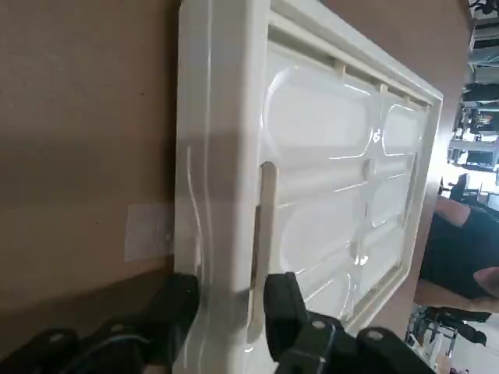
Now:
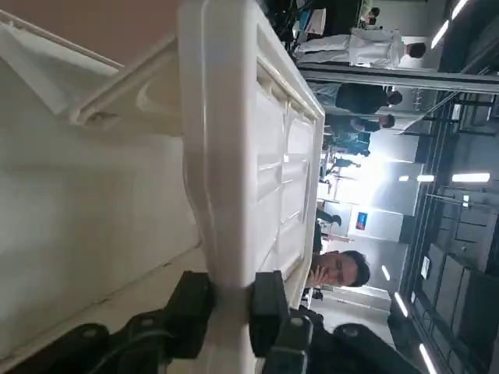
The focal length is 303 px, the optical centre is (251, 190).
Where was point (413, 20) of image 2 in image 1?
out of view
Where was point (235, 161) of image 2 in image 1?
moved
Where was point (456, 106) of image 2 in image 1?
out of view
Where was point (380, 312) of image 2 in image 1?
out of view
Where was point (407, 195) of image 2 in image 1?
out of view
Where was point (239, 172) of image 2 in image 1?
moved
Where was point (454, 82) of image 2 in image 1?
out of view
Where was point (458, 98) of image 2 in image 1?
out of view
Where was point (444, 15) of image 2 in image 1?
out of view
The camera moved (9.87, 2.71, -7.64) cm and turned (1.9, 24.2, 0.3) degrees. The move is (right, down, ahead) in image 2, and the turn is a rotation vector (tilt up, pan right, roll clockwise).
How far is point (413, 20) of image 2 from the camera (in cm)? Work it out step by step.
Same point in image 1: out of view, so can't triangulate
Estimated depth ≈ 565.0 cm
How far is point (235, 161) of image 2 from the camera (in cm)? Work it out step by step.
Same point in image 1: it moved, so can't triangulate
Estimated depth ≈ 11.6 cm
